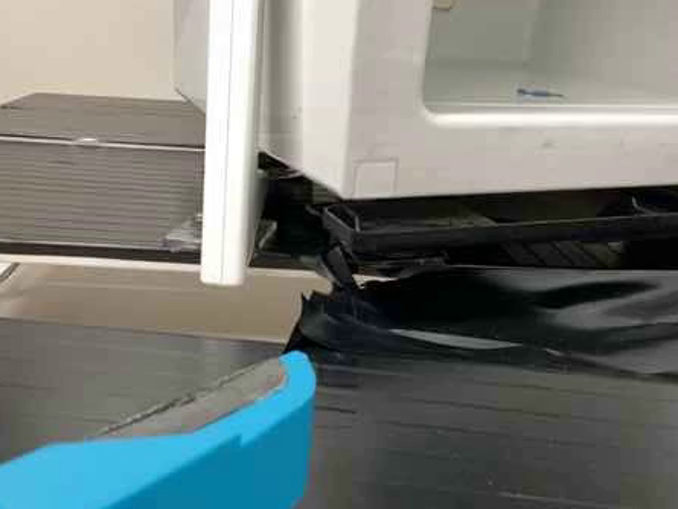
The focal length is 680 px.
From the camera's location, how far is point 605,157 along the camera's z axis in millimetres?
336

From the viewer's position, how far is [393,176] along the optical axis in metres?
0.290

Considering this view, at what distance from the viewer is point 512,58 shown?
0.611 m

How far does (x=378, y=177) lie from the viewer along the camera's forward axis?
0.286m
